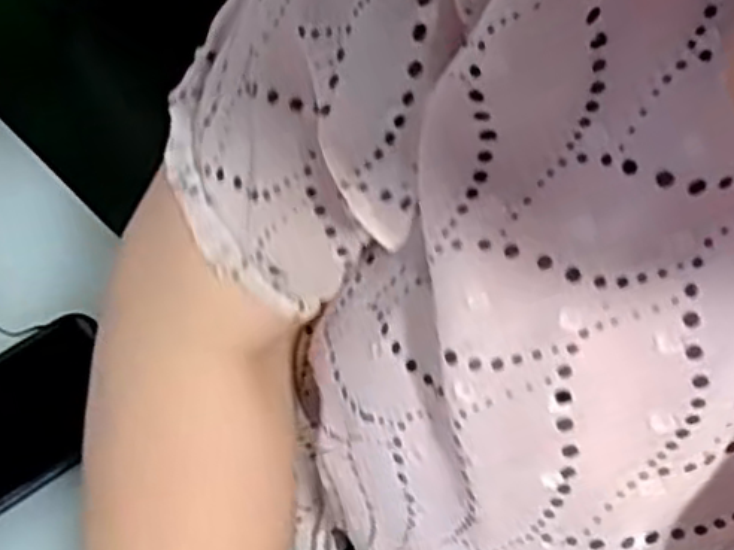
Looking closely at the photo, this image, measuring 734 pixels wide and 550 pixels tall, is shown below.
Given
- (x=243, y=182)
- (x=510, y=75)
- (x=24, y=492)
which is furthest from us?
(x=24, y=492)

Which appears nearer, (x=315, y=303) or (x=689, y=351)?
(x=689, y=351)

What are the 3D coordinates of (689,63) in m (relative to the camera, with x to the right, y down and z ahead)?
(0.061, -0.040, 0.193)

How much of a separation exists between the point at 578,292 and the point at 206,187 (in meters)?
0.114

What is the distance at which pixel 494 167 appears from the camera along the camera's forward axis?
0.220 m

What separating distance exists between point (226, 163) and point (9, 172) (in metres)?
0.409

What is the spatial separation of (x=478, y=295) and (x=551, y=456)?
0.136ft

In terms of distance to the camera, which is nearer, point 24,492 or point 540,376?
point 540,376

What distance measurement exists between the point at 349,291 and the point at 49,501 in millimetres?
339

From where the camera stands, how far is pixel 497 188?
8.70 inches

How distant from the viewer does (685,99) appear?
19.4 centimetres

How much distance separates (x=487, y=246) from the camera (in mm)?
222

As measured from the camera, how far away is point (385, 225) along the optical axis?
0.231 m

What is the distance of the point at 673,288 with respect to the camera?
0.694 ft

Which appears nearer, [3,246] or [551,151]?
[551,151]

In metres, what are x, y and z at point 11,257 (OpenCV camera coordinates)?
(-0.220, -0.011, 0.608)

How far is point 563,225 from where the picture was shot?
0.217 m

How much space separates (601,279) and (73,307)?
438 mm

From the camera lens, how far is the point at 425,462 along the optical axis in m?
0.261

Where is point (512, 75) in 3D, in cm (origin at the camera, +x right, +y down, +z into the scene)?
(2.8, -3.9, 19.8)

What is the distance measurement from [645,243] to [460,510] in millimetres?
91

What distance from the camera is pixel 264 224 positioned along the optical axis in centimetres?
27.4

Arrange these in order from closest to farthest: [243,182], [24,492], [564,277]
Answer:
1. [564,277]
2. [243,182]
3. [24,492]
